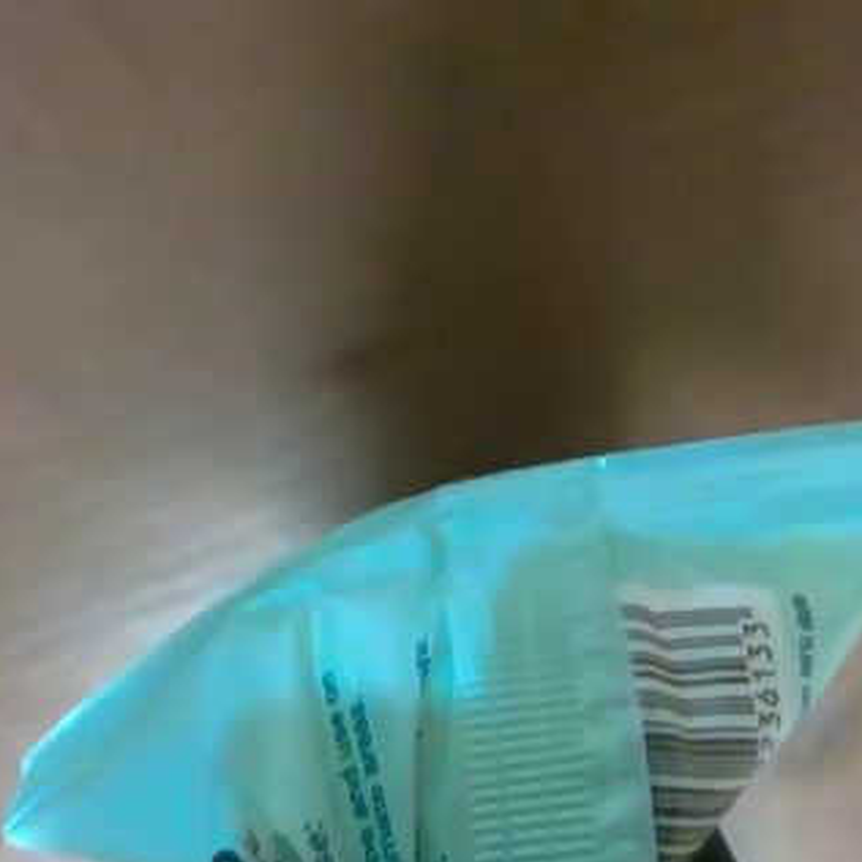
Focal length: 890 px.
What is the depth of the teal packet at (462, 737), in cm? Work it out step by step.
Physical size ≈ 6.9 cm
Edge pixels: (15, 799), (826, 687)
Size in pixels = sqrt((826 - 15)^2 + (799 - 687)^2) = 819 px
Depth = focal length * physical size / size in pixels = 890 * 6.9 / 819 = 7.5 cm
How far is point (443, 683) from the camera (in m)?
0.07
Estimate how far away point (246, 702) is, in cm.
7.4
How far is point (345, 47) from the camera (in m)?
0.12
